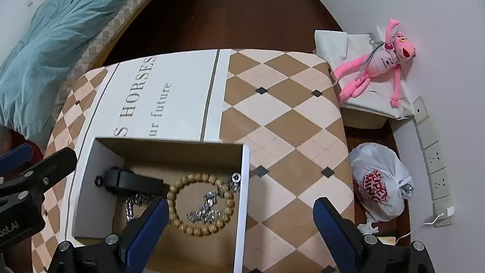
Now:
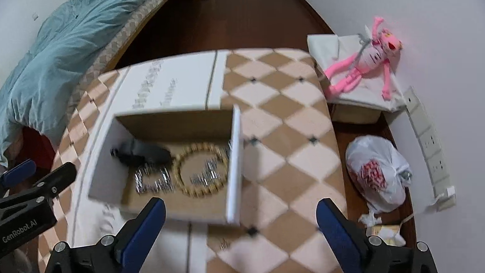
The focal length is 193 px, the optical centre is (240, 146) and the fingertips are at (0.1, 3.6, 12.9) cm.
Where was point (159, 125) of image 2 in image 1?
[151, 150]
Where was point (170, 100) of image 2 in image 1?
[162, 110]
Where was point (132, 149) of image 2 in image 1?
[118, 182]
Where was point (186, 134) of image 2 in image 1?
[183, 160]
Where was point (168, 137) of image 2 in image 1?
[160, 162]
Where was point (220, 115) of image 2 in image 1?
[223, 148]
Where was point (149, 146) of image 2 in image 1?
[138, 177]
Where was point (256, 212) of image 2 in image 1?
[260, 255]
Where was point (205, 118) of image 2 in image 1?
[205, 149]
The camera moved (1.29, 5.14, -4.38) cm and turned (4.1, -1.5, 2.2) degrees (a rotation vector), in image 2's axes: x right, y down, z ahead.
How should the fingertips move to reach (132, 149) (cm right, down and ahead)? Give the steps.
In image 1: (118, 182)
Lens distortion: too large to triangulate
Depth by eye ≈ 22.0 cm
Right of the camera ≈ -13.9 cm
Down from the camera ≈ 0.5 cm
From the fingertips = (right, down, depth) - fingertips = (-13.9, 0.5, 22.0) - (0.1, 3.6, 12.9) = (-14.0, -3.1, 9.1) cm
Between the fingers? no
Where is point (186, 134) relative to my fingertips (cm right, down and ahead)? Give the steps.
In image 1: (183, 160)
Lens distortion: small
Without the rotation = (183, 160) rotated by (-4.1, 1.5, -2.2) degrees = (189, 176)
Disparity in y = 176 - 134 = 42 px
Pixels from centre = 176 - 146 = 30 px
Depth = (focal length · move down - pixels from centre · move ahead) / disparity = (193 · 5.14 - 30 · (-4.38)) / 42 = (992.02 - (-131.4)) / 42 = 1123.42 / 42 = 26.7 cm
Right of the camera = (x - centre x) · depth / focal length = (186 - 240) · 26.7 / 193 = -7.5 cm
Down from the camera = (y - centre y) · depth / focal length = (134 - 146) · 26.7 / 193 = -1.7 cm
From the fingertips = (right, down, depth) - fingertips = (-7.5, -1.7, 26.7) - (0.1, 3.6, 12.9) = (-7.6, -5.3, 13.8) cm
Between the fingers? no
